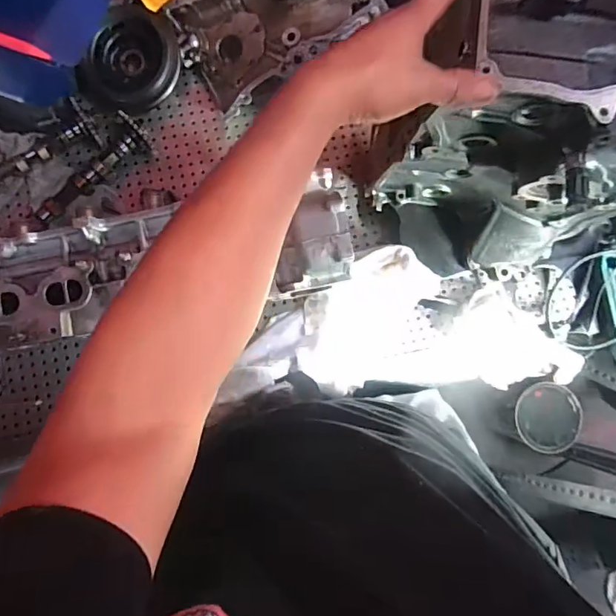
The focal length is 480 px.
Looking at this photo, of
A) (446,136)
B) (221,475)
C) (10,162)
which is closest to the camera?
(221,475)

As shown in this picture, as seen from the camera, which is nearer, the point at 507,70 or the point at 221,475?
the point at 507,70

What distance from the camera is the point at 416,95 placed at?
0.315 metres

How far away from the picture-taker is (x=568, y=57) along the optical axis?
35.3cm

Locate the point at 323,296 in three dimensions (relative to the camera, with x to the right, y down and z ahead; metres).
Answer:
(0.019, -0.022, 0.705)

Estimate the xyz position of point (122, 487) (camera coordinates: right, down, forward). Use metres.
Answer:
(-0.090, 0.085, 0.228)

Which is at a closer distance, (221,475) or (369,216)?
(221,475)

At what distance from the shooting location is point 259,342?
697mm

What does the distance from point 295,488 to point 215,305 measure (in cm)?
17.9

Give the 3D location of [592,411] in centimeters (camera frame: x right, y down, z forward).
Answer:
(66.7, 23.6, 122.2)

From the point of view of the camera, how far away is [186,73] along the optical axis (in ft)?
2.306

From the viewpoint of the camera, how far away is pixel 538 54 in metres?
0.351

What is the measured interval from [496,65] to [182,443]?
1.090 ft

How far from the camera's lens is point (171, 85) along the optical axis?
0.666 m

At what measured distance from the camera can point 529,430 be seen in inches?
48.76

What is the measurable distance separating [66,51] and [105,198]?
20.5cm

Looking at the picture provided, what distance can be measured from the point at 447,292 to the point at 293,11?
47.6cm

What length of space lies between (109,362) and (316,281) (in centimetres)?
28.4

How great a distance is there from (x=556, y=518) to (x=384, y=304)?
764 millimetres

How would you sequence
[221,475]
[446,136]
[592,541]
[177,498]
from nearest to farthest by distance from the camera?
[177,498]
[221,475]
[446,136]
[592,541]

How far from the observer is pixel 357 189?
744mm

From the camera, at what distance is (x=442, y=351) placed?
2.484 feet

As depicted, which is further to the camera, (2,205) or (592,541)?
(592,541)
